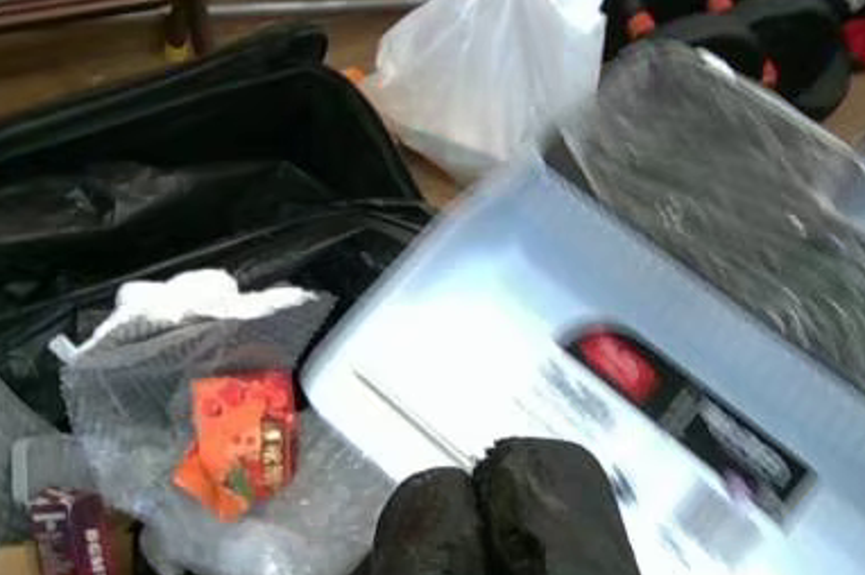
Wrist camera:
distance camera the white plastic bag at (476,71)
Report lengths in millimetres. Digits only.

925

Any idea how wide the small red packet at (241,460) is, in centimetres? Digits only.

7.3

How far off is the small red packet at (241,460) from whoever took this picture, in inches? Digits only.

24.7

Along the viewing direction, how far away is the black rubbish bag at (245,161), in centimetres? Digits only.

64.8

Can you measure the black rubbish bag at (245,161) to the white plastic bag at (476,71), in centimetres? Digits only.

36.0

